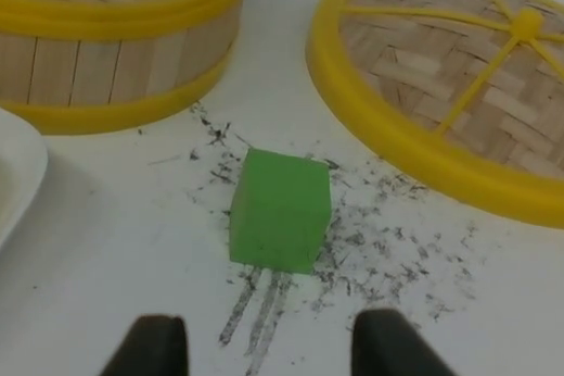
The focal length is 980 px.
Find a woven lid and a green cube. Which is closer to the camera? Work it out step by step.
Woven lid: at (504, 100), depth: about 49.5 cm
Green cube: at (282, 207), depth: about 38.9 cm
Comparison: 38.9 < 49.5
Closer: green cube
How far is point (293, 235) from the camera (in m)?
0.394
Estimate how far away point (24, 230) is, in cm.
39.1
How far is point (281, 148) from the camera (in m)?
0.473
